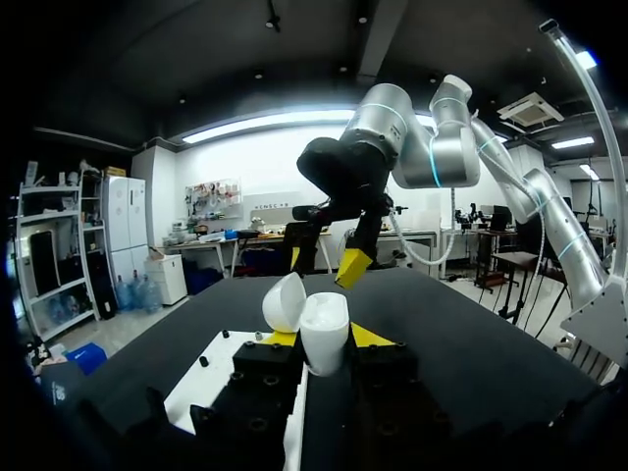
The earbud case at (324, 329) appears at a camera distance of 4.0 inches.
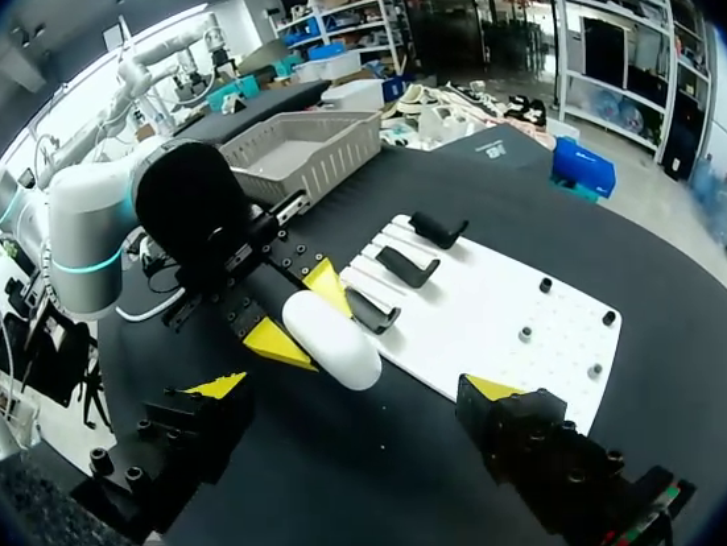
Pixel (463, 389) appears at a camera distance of 4.1 inches.
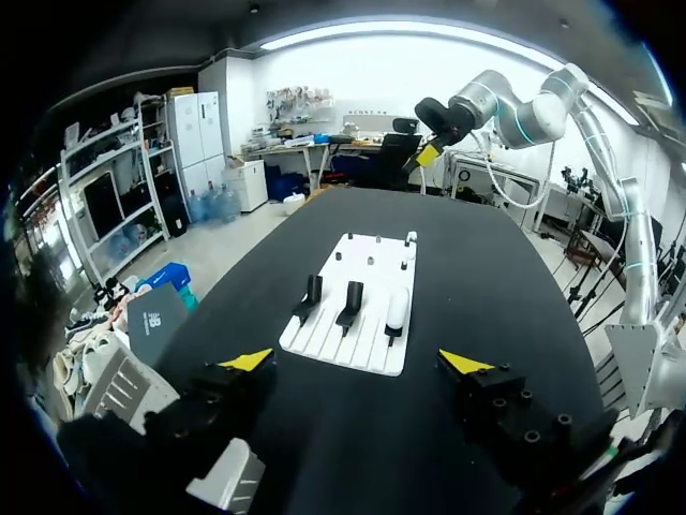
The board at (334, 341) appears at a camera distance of 10.8 inches.
